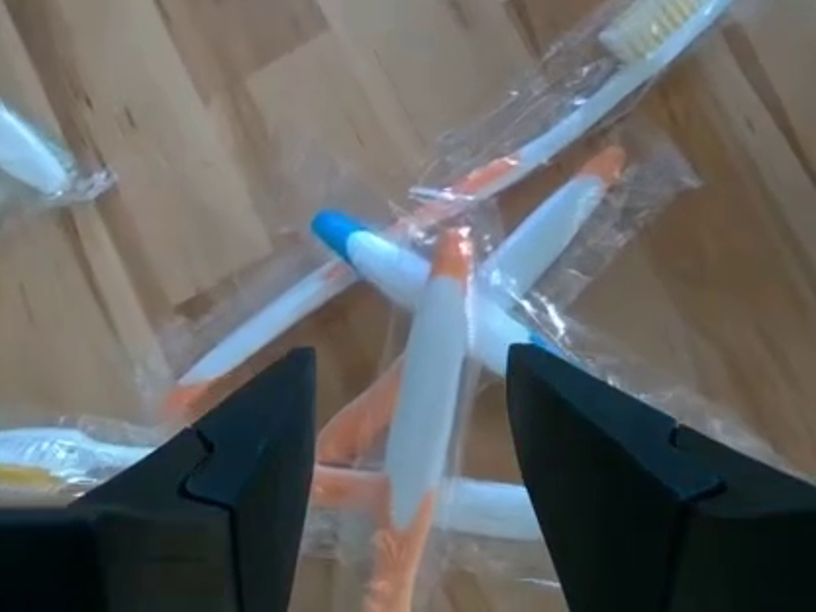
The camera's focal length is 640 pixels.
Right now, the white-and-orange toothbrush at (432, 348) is 0.043 meters from the gripper tips.
